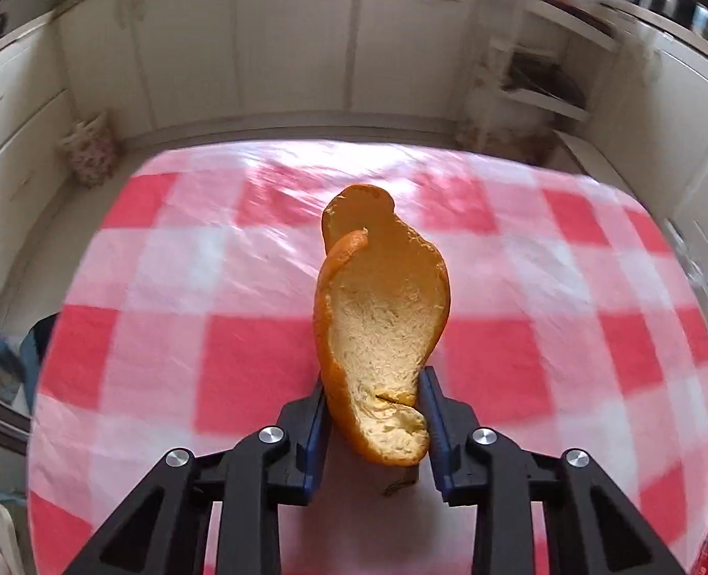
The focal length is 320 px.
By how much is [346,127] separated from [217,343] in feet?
3.59

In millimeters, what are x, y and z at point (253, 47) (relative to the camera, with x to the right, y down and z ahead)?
(-332, -760, 753)

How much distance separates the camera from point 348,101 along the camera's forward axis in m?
0.95

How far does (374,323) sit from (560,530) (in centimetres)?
8.6

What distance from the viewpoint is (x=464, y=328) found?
14.1 cm

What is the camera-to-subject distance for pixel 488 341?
0.14 metres

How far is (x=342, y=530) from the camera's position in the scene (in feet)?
0.30

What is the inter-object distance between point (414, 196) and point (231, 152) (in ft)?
0.46

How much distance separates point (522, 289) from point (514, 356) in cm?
4.3

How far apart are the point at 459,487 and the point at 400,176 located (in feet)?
0.61

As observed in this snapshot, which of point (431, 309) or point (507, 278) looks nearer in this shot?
point (431, 309)

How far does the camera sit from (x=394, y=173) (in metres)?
0.20

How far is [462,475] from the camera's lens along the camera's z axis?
6.4 cm

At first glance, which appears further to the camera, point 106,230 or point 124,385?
point 106,230

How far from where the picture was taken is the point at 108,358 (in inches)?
4.61

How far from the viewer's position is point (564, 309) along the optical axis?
151 mm

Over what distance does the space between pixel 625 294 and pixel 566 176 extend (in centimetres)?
13.5

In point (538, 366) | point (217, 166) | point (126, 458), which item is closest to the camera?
point (126, 458)

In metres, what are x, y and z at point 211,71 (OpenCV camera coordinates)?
(-0.484, -0.718, 0.796)

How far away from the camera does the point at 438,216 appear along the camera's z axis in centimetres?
18.3

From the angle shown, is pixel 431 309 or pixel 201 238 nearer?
pixel 431 309

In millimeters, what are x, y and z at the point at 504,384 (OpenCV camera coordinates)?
(67, 44, 126)

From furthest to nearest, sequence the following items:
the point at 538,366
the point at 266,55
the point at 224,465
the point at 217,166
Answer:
the point at 266,55
the point at 217,166
the point at 538,366
the point at 224,465
